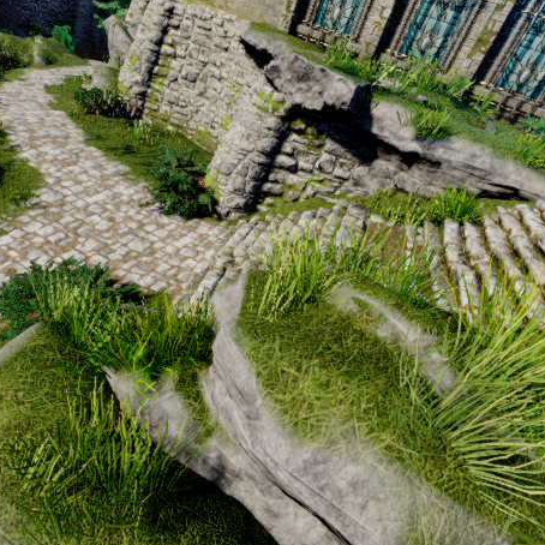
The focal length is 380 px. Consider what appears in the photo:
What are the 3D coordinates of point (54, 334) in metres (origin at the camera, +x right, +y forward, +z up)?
(-2.50, 4.15, -0.71)

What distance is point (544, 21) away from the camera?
457 inches

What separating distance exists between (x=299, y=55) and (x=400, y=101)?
269 cm

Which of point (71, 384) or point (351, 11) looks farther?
point (351, 11)

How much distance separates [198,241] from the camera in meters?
9.33

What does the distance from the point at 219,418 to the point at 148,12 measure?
16.2 meters

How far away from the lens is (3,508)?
248 centimetres

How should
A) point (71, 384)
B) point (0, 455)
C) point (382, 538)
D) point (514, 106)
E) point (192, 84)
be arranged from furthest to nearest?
point (192, 84)
point (514, 106)
point (71, 384)
point (0, 455)
point (382, 538)

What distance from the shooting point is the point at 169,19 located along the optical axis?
569 inches

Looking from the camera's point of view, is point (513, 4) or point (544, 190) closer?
point (544, 190)

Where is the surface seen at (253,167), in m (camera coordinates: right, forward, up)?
(-0.54, 10.19, 2.75)

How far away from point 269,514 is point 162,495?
0.92 m

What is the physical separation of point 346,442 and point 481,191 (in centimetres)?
852

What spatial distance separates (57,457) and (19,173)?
31.3 ft

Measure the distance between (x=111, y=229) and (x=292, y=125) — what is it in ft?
17.2

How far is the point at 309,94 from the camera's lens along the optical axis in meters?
9.28

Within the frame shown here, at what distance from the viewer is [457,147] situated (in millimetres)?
8999

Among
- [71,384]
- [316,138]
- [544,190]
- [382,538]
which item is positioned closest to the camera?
[382,538]

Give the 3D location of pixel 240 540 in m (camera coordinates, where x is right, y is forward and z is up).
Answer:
(-0.26, 2.94, -2.11)

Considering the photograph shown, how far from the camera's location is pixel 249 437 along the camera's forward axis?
9.62 ft

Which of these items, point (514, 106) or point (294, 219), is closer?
point (294, 219)

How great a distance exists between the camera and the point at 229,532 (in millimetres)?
2941

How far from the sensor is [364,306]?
12.1 feet
